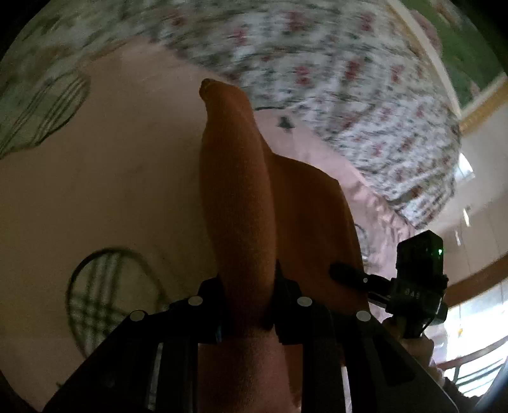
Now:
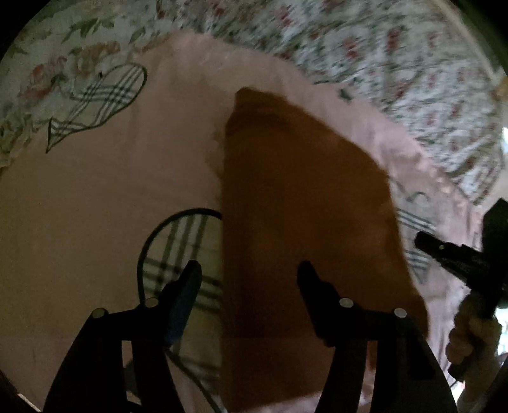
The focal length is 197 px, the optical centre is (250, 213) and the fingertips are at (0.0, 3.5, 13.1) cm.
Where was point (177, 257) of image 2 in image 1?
[98, 294]
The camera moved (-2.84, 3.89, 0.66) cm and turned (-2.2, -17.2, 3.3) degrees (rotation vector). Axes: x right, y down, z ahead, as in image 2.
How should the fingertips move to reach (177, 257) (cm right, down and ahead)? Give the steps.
Same point in image 1: (98, 294)
Lens distortion: too large to triangulate
Estimated depth ~ 16.7 cm
Right of the camera ~ -6.6 cm
Down from the camera ~ 3.9 cm
Offset = (right, down, depth) - fingertips = (-6.6, 3.9, 16.7) - (0.0, 3.5, 13.1) = (-6.6, 0.4, 3.6) cm
Between the fingers? no
